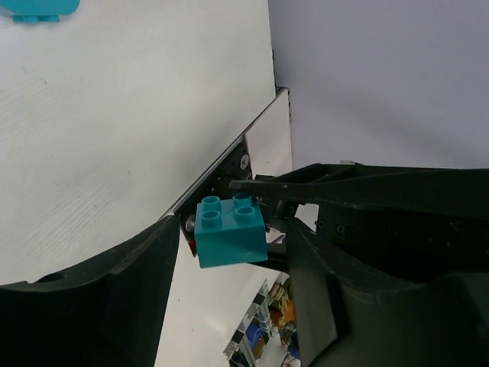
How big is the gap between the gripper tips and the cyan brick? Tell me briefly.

approx 18 mm

